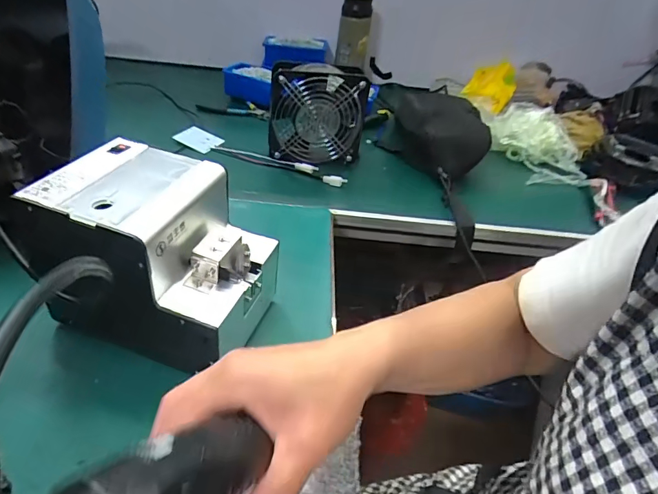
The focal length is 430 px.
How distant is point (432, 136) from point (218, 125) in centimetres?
39.6

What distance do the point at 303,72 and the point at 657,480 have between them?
1.898 ft

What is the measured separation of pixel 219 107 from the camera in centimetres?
88.2

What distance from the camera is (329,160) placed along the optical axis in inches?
28.01

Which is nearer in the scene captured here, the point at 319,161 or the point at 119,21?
the point at 319,161

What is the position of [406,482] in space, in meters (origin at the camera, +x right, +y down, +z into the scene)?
(0.093, 0.286, 0.533)

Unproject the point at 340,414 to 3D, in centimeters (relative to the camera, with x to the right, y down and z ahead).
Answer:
(0.5, 8.5, 21.9)

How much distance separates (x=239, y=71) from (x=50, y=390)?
2.458ft

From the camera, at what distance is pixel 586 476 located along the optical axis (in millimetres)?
237

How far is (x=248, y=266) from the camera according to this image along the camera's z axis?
14.74 inches

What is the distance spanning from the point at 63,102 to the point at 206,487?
1.431 feet

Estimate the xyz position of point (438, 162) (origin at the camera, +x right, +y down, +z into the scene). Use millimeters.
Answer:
(185, -144, 751)

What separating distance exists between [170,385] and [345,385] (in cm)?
20.5

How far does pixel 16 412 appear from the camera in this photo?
32.1 centimetres

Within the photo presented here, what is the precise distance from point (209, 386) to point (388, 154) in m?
0.625

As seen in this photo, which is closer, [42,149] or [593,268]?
[593,268]

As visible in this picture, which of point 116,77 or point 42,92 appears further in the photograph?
point 116,77

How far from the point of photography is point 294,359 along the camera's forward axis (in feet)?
0.751

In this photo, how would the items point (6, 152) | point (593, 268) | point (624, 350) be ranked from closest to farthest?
point (624, 350), point (593, 268), point (6, 152)

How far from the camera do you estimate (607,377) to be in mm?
250

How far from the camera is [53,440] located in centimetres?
31.9

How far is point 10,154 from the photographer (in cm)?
41.8

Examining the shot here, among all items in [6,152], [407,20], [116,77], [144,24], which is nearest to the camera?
[6,152]
